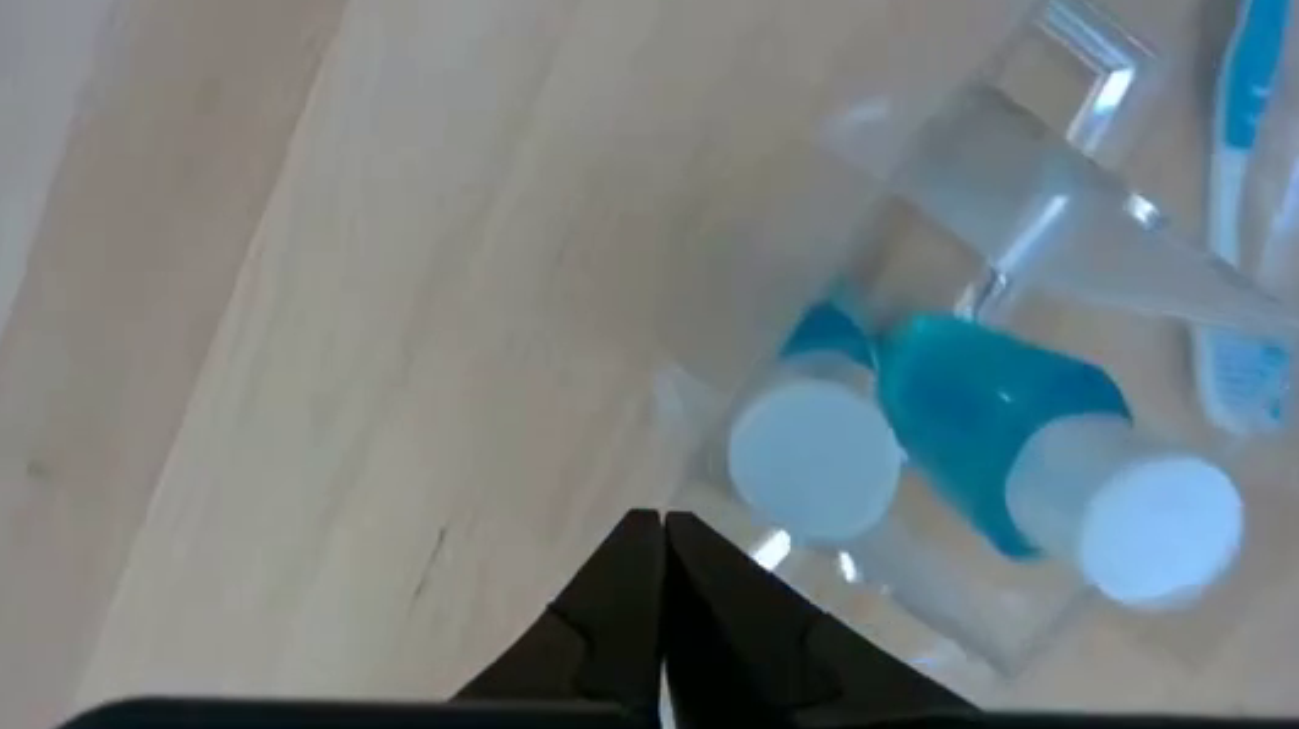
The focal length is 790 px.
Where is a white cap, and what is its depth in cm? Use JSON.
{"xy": [1121, 500], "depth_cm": 10.6}
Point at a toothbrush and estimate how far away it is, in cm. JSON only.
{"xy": [1246, 365], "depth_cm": 18.6}
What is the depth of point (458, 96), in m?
0.18
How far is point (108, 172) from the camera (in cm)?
18.7
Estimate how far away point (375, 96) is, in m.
0.18
